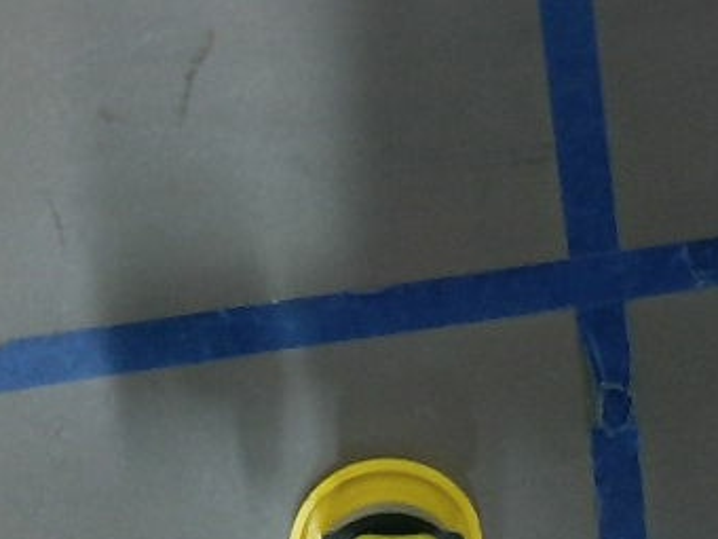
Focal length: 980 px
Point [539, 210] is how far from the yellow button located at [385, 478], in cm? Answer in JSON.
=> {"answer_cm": 6}
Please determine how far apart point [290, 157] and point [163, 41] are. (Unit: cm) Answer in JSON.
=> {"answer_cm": 3}
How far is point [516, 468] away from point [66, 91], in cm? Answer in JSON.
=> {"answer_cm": 11}
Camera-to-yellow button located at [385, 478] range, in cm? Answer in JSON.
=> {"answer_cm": 19}
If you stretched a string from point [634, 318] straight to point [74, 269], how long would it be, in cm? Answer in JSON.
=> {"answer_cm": 10}
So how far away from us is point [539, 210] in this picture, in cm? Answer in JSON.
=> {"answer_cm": 18}
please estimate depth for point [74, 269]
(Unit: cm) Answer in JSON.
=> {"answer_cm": 18}
